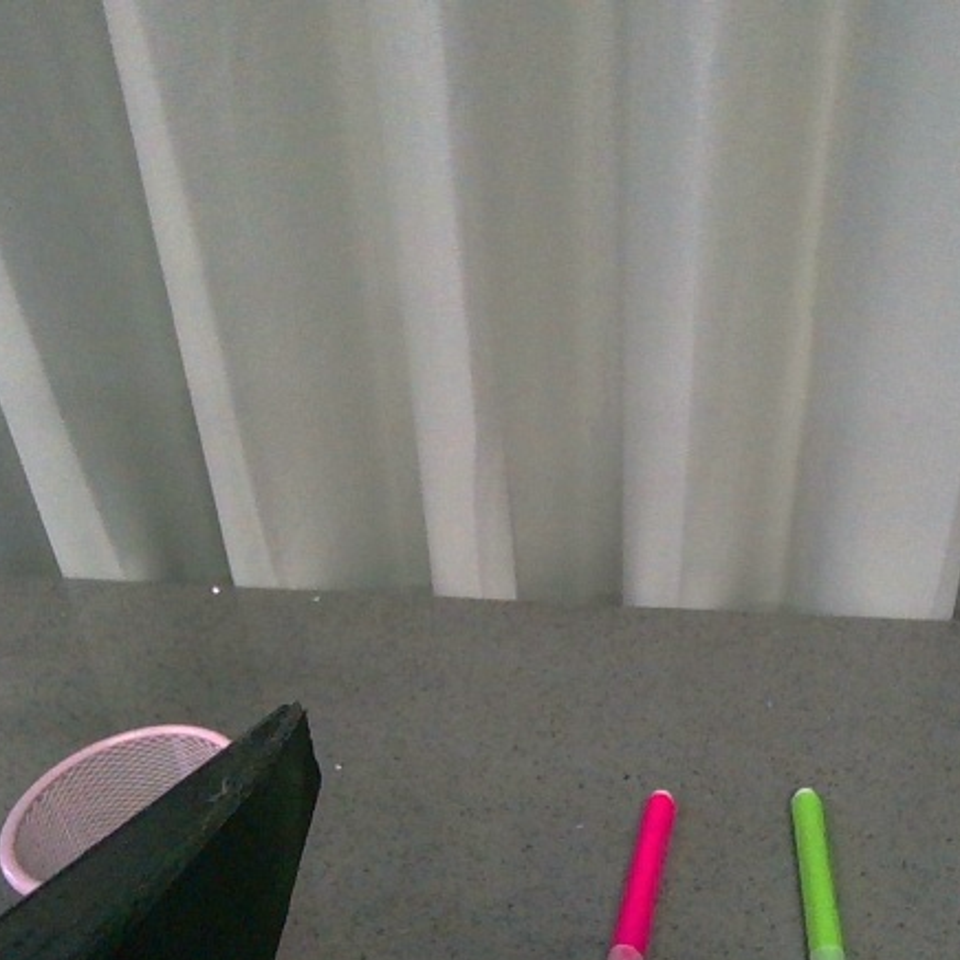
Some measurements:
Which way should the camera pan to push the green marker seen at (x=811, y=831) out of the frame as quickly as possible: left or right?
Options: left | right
left
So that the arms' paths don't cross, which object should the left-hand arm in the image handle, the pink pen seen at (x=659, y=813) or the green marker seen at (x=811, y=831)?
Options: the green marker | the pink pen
the pink pen
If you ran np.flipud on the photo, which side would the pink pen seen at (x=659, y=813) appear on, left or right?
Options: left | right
right
